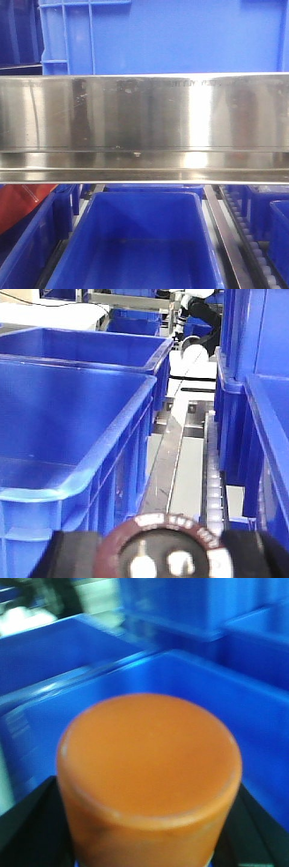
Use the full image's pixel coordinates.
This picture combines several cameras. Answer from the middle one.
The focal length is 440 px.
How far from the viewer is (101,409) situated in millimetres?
643

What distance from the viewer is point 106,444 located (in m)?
0.331

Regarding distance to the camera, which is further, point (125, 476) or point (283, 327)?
point (283, 327)

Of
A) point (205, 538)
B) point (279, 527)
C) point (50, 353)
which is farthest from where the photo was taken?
point (50, 353)

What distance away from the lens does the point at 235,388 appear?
2.036 feet

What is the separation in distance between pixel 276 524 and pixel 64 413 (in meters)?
0.414

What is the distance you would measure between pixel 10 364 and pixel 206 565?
1.972 feet

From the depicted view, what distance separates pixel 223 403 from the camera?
2.309ft

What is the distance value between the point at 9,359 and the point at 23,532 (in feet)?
1.441

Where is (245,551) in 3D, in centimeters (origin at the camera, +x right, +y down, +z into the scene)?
(2.3, 2.6, 9.7)

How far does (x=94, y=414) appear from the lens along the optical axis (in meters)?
0.648

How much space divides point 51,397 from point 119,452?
288 millimetres

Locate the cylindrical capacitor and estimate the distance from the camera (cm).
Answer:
[164,572], 8.3 cm

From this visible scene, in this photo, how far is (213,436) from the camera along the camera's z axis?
35.57 inches

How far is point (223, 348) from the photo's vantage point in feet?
2.811

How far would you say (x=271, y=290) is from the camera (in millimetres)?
587

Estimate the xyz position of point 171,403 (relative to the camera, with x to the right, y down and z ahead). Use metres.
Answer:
(0.065, -0.072, 1.063)

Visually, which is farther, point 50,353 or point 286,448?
point 50,353
